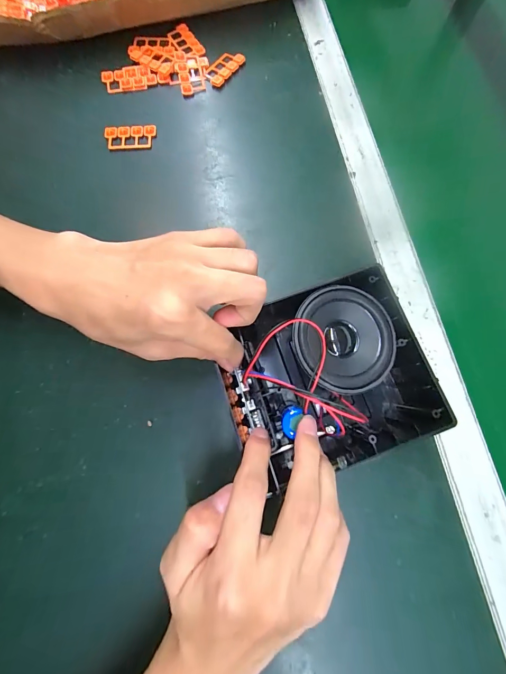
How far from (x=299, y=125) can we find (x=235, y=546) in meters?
0.38

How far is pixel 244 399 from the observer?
0.24 m

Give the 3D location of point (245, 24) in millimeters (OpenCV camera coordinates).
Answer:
(-11, -405, 343)

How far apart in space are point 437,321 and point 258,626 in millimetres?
249

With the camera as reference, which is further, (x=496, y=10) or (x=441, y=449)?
(x=496, y=10)

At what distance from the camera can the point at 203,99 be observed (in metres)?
0.33

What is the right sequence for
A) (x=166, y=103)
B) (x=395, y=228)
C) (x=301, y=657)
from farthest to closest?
(x=166, y=103)
(x=395, y=228)
(x=301, y=657)

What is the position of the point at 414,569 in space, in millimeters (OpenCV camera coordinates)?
(126, 170, 277)

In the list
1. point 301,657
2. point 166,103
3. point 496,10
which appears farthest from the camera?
point 496,10

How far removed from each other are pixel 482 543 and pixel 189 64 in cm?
54.0

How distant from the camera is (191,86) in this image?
1.068ft

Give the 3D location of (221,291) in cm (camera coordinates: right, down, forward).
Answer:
(-1.7, -3.0, 18.2)

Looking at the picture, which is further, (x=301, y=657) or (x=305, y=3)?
(x=305, y=3)

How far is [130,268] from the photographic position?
0.19 meters

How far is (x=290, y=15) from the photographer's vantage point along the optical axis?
0.34 m

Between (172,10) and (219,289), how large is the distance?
0.40 meters

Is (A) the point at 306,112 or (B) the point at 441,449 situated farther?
(A) the point at 306,112

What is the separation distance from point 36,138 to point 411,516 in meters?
0.54

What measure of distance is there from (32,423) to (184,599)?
0.639ft

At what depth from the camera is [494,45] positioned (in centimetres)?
52.2

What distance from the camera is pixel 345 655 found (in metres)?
0.27

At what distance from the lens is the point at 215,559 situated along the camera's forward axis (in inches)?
7.33

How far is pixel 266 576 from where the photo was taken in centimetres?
18.2
